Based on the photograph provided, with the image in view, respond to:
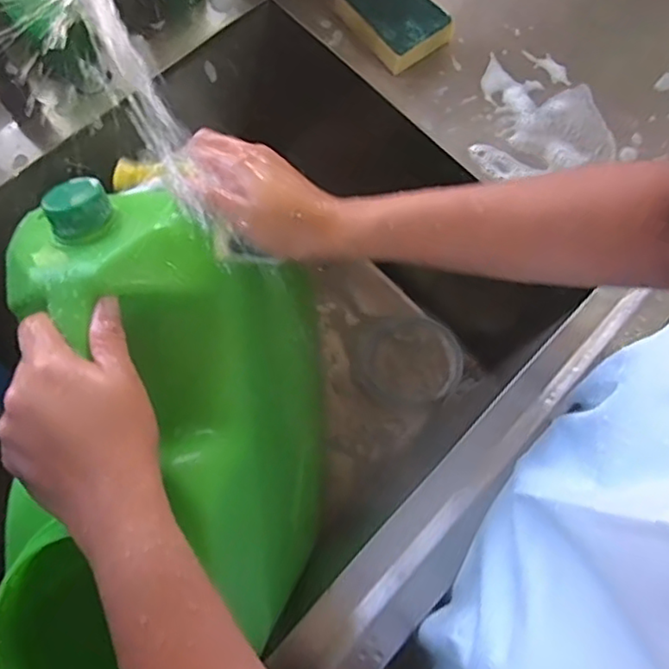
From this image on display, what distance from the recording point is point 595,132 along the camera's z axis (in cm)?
58.0

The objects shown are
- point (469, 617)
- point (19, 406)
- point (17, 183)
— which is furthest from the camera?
point (17, 183)

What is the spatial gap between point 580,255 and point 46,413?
1.050ft

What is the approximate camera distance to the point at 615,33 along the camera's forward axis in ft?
2.009

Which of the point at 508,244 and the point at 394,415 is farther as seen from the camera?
the point at 394,415

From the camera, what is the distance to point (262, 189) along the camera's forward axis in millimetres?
390

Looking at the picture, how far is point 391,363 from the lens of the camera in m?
0.863

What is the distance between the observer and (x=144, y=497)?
0.328 metres

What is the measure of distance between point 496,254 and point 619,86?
0.325 meters

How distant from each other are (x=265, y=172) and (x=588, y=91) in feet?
1.215

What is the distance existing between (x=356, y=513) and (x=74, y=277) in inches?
21.37

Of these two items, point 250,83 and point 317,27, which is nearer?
point 317,27

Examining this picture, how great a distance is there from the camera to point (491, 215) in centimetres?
39.2

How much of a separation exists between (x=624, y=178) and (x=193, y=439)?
308 millimetres

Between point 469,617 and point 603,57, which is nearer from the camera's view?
point 469,617

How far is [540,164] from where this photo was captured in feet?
1.876

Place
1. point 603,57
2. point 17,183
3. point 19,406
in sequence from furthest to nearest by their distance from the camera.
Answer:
point 603,57 > point 17,183 > point 19,406

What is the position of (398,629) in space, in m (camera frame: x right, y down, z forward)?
(0.044, 0.201, 0.483)

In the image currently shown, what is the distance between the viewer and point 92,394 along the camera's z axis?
0.332 meters

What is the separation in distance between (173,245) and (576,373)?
33.5 centimetres

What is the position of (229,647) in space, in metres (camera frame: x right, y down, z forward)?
(-0.051, 0.146, 0.328)

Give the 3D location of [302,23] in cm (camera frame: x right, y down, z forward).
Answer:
(-3.2, -31.3, 58.7)

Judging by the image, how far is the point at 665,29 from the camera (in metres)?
0.623
